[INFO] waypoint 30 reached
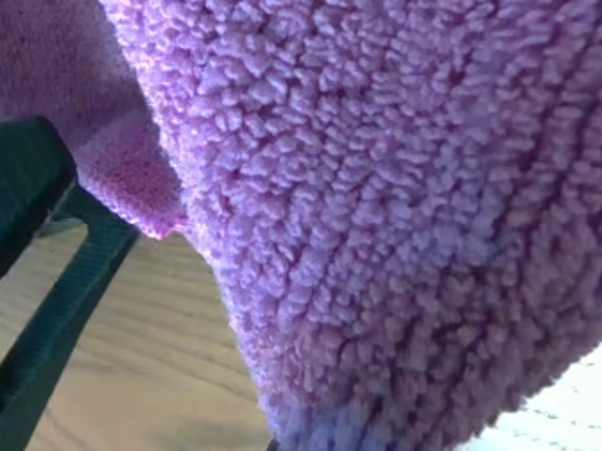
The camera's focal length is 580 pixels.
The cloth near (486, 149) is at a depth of 8.2 cm.
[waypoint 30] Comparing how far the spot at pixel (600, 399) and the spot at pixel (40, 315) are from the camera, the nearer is the spot at pixel (600, 399).
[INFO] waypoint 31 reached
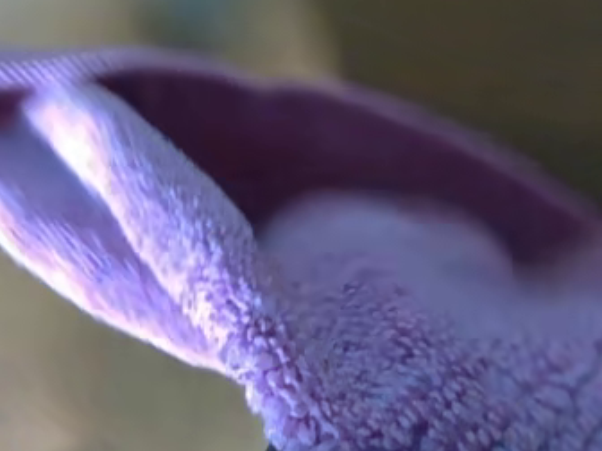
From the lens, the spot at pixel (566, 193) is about 23.6 cm away.
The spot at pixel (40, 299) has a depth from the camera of 46.6 cm.
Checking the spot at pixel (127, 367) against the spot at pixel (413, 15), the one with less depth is the spot at pixel (413, 15).
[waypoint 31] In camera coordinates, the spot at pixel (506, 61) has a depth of 25.3 cm.
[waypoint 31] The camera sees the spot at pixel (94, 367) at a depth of 42.3 cm.
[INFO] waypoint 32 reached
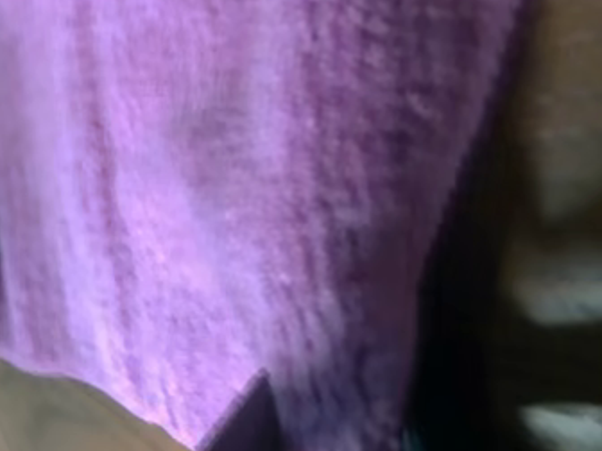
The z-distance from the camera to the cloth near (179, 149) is 12.6 cm.
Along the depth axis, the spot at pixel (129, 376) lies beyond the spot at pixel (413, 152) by 8.4 cm.
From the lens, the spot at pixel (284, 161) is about 9.6 cm away.
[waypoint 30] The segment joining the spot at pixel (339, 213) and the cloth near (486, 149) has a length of 2.3 cm.
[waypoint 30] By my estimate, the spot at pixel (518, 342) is 7.9 cm from the camera.
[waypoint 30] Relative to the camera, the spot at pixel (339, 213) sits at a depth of 8.5 cm.
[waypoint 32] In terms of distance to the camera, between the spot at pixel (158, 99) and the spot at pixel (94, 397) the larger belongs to the spot at pixel (94, 397).
